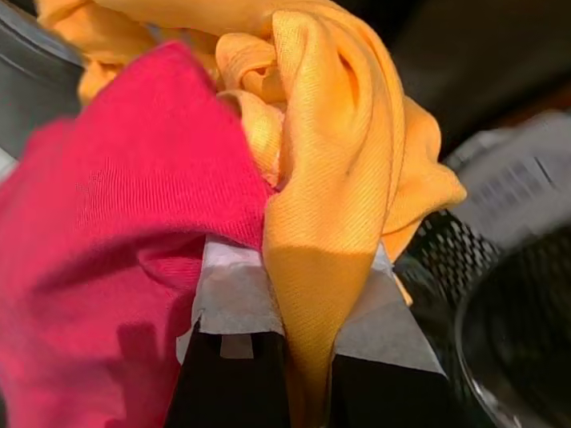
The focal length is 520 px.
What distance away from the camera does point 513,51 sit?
371mm

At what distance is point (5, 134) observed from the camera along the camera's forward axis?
30.62 inches

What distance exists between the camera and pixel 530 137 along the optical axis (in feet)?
1.393

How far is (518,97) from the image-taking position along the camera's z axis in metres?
0.400

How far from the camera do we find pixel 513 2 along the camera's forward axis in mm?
342

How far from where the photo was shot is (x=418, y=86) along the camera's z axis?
42.2cm

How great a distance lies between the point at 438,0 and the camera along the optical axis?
1.178 feet
